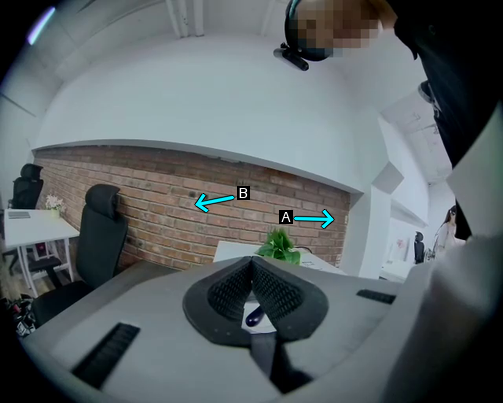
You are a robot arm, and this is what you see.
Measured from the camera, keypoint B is 23.6 inches away.
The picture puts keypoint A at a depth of 29.5 inches.
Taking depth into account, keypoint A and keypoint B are 34.4 inches apart.
